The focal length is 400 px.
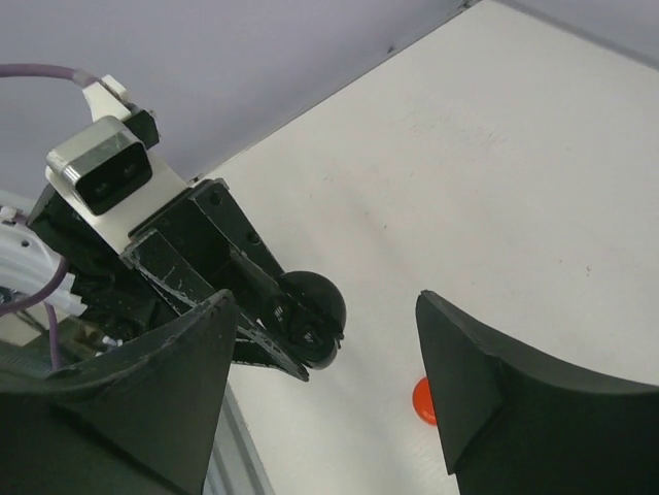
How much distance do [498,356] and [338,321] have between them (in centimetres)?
12.6

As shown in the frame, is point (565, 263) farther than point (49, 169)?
Yes

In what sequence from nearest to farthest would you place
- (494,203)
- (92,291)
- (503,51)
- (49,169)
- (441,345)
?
(441,345), (49,169), (92,291), (494,203), (503,51)

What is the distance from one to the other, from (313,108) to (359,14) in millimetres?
197

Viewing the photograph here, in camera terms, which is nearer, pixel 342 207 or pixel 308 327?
pixel 308 327

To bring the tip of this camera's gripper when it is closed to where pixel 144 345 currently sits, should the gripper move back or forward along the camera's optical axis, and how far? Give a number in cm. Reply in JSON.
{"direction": "back", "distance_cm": 5.9}

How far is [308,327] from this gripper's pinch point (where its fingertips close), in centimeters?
6.5

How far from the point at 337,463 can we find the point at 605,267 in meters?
0.35

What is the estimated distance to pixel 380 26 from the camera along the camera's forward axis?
75.6cm

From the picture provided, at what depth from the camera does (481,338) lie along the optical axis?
0.10 metres

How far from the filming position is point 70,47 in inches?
21.44

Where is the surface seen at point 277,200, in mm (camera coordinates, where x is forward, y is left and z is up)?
(610, 81, 76)

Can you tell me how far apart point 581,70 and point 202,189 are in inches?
23.85

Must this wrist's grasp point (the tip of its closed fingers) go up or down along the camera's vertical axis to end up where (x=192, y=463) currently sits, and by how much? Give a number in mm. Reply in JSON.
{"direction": "down", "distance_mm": 36}

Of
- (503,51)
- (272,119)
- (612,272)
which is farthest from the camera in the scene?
(272,119)

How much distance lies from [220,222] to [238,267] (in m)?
0.03

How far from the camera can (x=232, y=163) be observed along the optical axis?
68.3 cm

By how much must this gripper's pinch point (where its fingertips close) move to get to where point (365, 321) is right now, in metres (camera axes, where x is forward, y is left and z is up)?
(0.324, -0.041, -0.066)

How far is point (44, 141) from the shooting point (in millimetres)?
604

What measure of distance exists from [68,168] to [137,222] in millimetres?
52

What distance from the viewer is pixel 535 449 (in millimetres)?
65

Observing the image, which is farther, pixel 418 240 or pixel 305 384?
pixel 418 240

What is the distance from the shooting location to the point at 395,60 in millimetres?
708

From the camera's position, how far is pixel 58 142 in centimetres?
61.5

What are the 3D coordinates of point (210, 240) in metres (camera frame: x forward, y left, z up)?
(0.253, 0.076, 0.006)

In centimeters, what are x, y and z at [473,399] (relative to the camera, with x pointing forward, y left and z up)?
(9.3, -3.3, -3.5)

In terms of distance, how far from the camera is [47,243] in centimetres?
28.4
